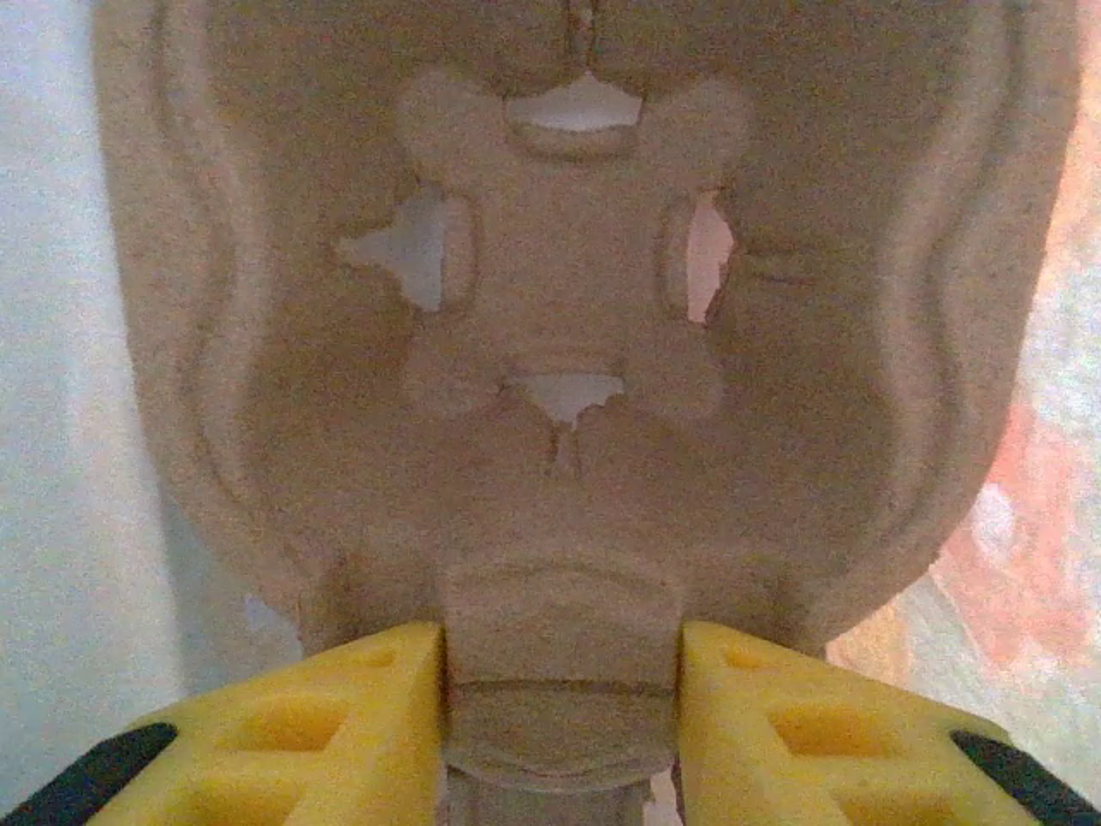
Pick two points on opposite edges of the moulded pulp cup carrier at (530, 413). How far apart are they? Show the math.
Real span: about 10.7 cm
Endpoints: (141, 413), (1002, 413)
Span in pixels = 1002 - 141 = 861 px
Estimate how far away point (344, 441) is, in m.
0.10
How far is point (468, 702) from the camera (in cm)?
8.8
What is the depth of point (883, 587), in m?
0.09
